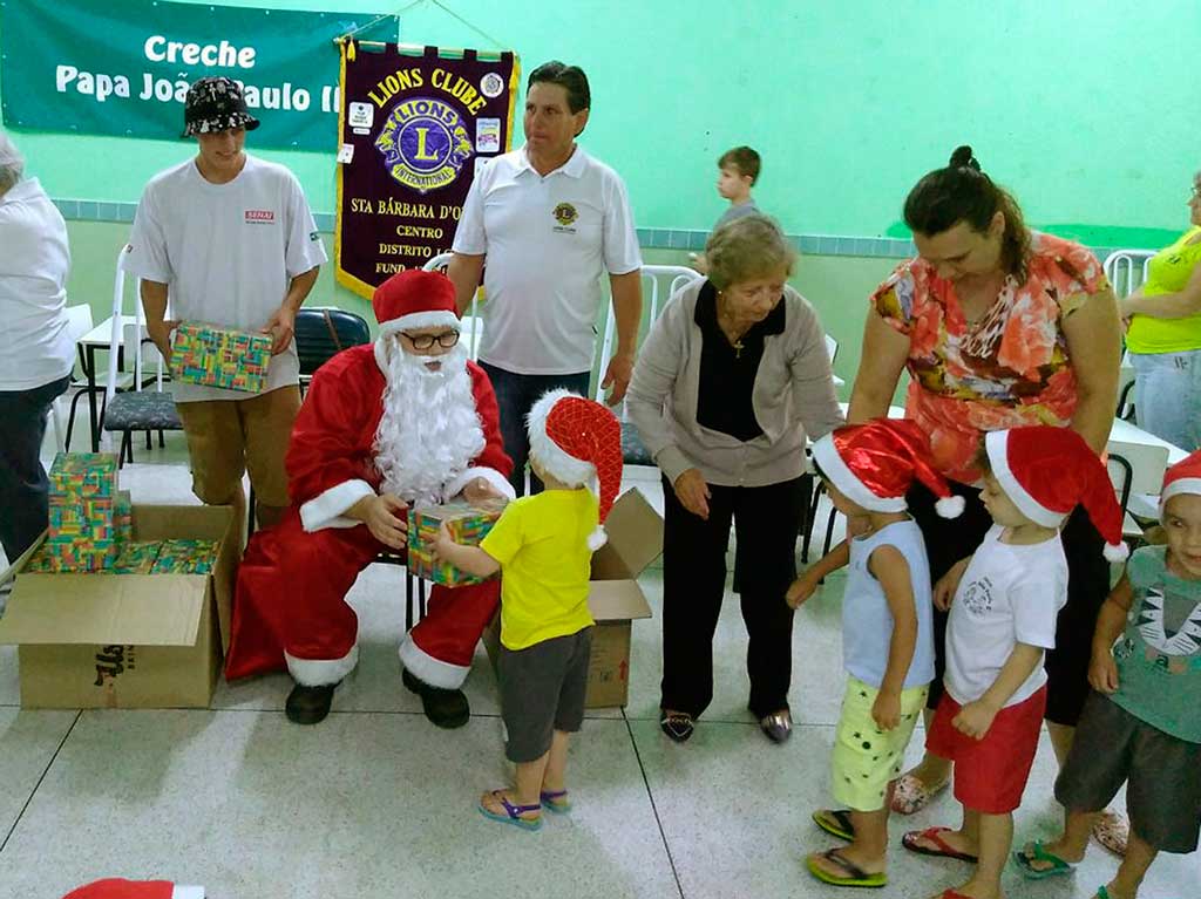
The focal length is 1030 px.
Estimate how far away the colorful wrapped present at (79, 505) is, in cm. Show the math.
Opposite edges: (82, 452), (82, 572)
Physical span ≈ 31.0 cm
Span in the image = 572 - 452 = 120 px
Distance from the camera = focal length * physical span / span in the image = 1030 * 31.0 / 120 = 266.1 cm
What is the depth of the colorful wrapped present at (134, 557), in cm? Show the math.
Opposite edges: (109, 570), (160, 542)
Physical span ≈ 16.1 cm
Span in the image = sqrt((160 - 109)^2 + (570 - 542)^2) = 58 px
Distance from the camera = focal length * physical span / span in the image = 1030 * 16.1 / 58 = 285.9 cm
